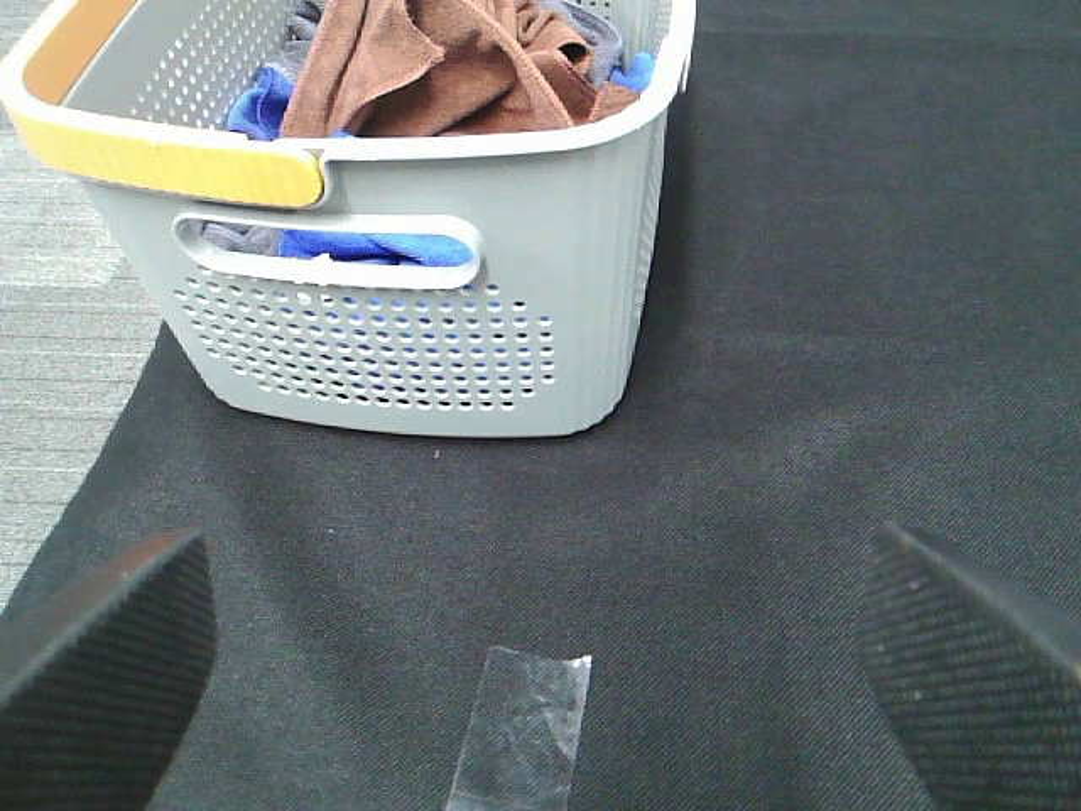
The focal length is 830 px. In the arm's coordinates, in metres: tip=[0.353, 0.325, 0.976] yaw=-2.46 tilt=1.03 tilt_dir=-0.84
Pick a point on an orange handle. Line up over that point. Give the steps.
Orange handle: at (154, 144)
Where the gripper would land: below the image
Offset right in the image ≈ -0.136 m
Offset up in the image ≈ 0.191 m
Image right, in the arm's axes = (cos(yaw), sin(yaw)) = (cos(-2.46), sin(-2.46)) = (-0.777, -0.630)
Image up, in the arm's axes = (-sin(yaw), cos(yaw)) = (0.630, -0.777)
Move = offset right · image right + offset up · image up = -0.136 · (-0.777, -0.630) + 0.191 · (0.630, -0.777) = (0.226, -0.063) m
Target = tip + move = (0.353, 0.325) + (0.226, -0.063) = (0.579, 0.262) m
Length of the move = √(0.226² + (-0.063)²) = 0.235 m
Already lined up (within 0.02 m)? 0.235 ≥ 0.02, so no
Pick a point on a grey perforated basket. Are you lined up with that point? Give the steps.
Grey perforated basket: at (421, 320)
Where the gripper would land: below the image
Offset right in the image ≈ -0.056 m
Offset up in the image ≈ 0.185 m
Image right, in the arm's axes = (cos(yaw), sin(yaw)) = (cos(-2.46), sin(-2.46)) = (-0.777, -0.630)
Image up, in the arm's axes = (-sin(yaw), cos(yaw)) = (0.630, -0.777)
Move = offset right · image right + offset up · image up = -0.056 · (-0.777, -0.630) + 0.185 · (0.630, -0.777) = (0.160, -0.108) m
Target = tip + move = (0.353, 0.325) + (0.160, -0.108) = (0.513, 0.217) m
Length of the move = √(0.160² + (-0.108)²) = 0.193 m
Lined up (within 0.02 m)? 0.193 ≥ 0.02, so no
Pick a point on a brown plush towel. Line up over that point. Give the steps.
Brown plush towel: at (441, 66)
Where the gripper would land: below the image
Offset right in the image ≈ -0.059 m
Offset up in the image ≈ 0.359 m
Image right, in the arm's axes = (cos(yaw), sin(yaw)) = (cos(-2.46), sin(-2.46)) = (-0.777, -0.630)
Image up, in the arm's axes = (-sin(yaw), cos(yaw)) = (0.630, -0.777)
Move = offset right · image right + offset up · image up = -0.059 · (-0.777, -0.630) + 0.359 · (0.630, -0.777) = (0.272, -0.242) m
Target = tip + move = (0.353, 0.325) + (0.272, -0.242) = (0.625, 0.083) m
Length of the move = √(0.272² + (-0.242)²) = 0.364 m
Already lined up (within 0.02 m)? 0.364 ≥ 0.02, so no
